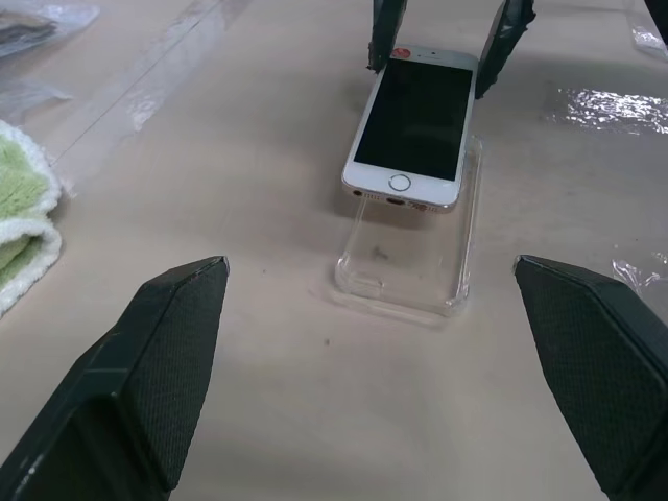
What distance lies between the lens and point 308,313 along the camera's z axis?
18.1 centimetres

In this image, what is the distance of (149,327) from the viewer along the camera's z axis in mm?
65

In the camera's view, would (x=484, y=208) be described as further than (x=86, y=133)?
No

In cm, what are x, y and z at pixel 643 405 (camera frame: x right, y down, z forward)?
(4.5, 2.3, 6.0)

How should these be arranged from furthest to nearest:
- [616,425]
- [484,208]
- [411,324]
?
[484,208] > [411,324] > [616,425]

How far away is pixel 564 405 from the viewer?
81mm

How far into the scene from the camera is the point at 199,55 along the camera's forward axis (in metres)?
0.315

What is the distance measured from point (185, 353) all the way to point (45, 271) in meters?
0.169

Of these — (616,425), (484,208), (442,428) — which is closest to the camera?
(616,425)

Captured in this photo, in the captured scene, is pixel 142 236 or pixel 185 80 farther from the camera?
pixel 185 80

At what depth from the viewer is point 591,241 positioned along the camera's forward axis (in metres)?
0.201

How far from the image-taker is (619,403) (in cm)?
6.4

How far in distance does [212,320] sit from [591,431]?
0.077m

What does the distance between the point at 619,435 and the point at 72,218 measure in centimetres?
24.7

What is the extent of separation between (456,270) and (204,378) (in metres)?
0.138

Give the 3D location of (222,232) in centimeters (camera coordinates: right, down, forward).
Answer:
(-5.8, -1.0, 21.1)

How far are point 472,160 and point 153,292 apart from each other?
0.688 feet

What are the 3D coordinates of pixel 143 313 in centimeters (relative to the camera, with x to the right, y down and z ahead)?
(-3.2, 1.0, 6.8)

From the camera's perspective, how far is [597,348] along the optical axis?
7.0cm

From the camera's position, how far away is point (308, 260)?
20.0 centimetres

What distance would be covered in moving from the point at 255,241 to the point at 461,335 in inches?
4.22

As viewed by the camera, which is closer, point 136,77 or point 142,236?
point 142,236

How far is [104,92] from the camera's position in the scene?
28.7cm
